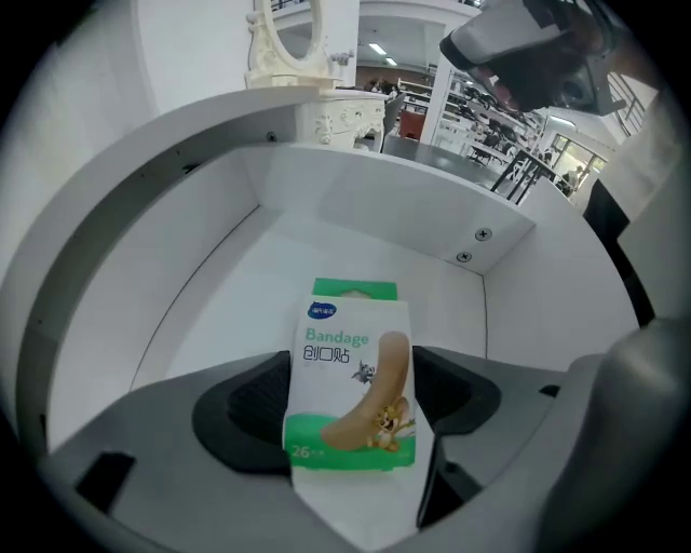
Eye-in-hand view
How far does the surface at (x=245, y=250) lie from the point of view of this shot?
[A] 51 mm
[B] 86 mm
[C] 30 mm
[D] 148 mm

D

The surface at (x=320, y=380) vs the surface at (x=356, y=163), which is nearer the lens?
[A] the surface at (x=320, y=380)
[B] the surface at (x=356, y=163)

A

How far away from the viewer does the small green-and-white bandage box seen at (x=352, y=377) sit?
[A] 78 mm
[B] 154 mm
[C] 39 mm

A

